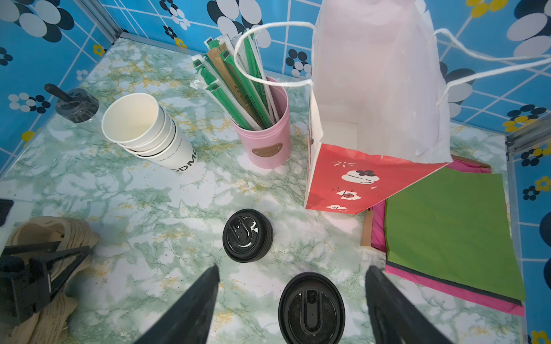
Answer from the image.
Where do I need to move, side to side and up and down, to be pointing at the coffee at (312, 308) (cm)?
Right: 2.8 cm / down: 17.4 cm
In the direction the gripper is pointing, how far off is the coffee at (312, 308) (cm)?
8.1 cm
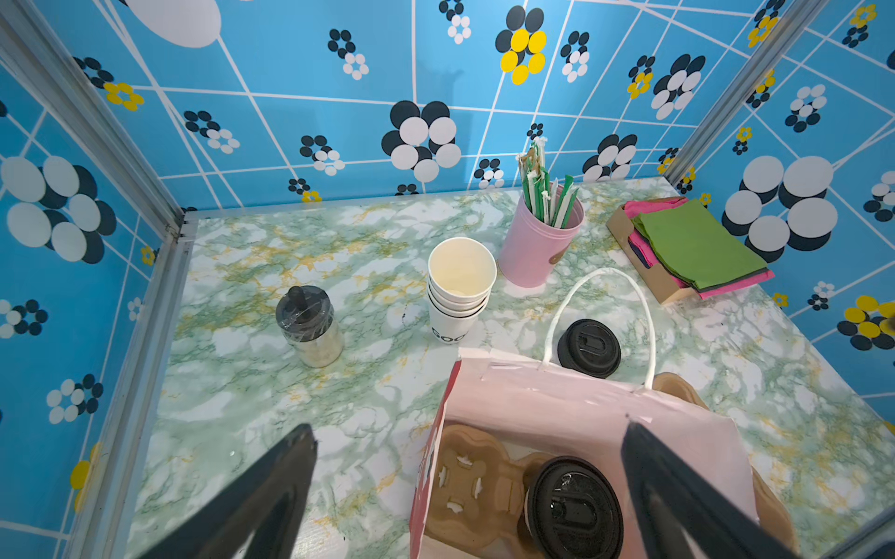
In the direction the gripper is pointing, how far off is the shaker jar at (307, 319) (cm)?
24.7 cm
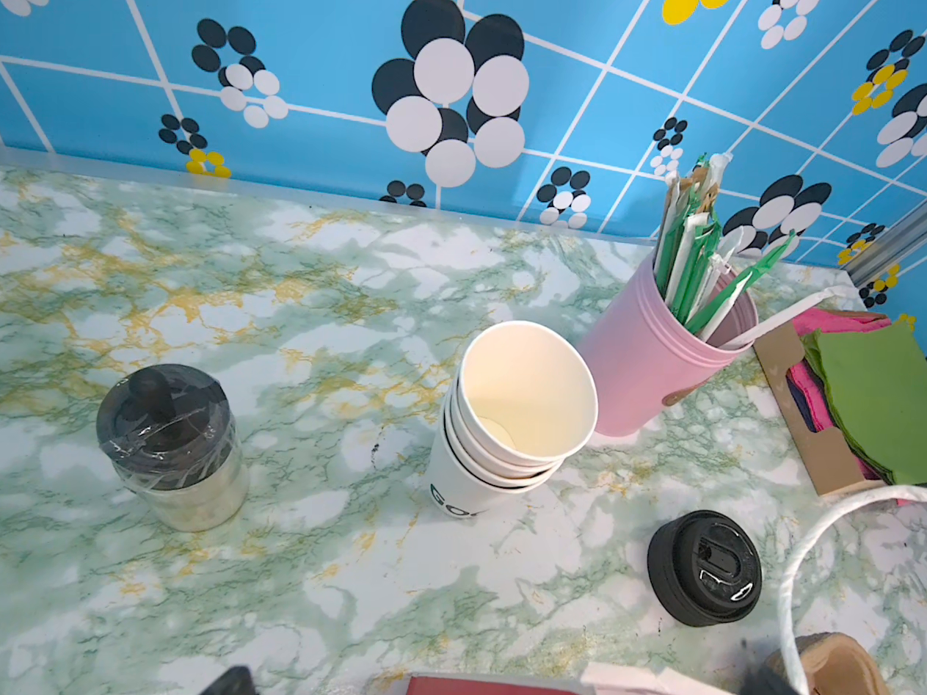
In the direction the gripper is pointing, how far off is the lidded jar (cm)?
16.5 cm
